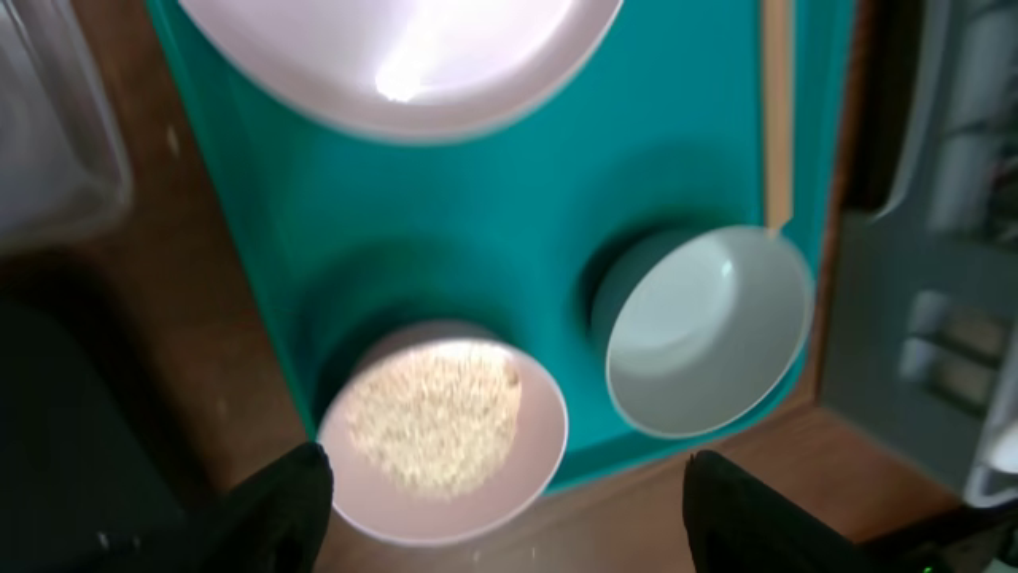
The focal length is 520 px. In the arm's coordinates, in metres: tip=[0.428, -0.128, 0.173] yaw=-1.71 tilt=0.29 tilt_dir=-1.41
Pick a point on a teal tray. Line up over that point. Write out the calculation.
Teal tray: at (393, 236)
Spot straight below the gripper: (409, 232)
Offset right in the image ≈ -0.007 m
Offset up in the image ≈ -0.001 m
Image right, in the arm's axes = (cos(yaw), sin(yaw)) = (cos(-1.71), sin(-1.71)) = (-0.139, -0.990)
Image up, in the arm's axes = (-sin(yaw), cos(yaw)) = (0.990, -0.139)
Move = offset right × image right + offset up × image up = -0.007 × (-0.139, -0.990) + (-0.001) × (0.990, -0.139) = (0.000, 0.007) m
New position = tip + move = (0.428, -0.128) + (0.000, 0.007) = (0.428, -0.121) m
Distance to move = √(0.000² + 0.007²) = 0.007 m
Already lined up (within 0.02 m)? 0.007 < 0.02, so yes
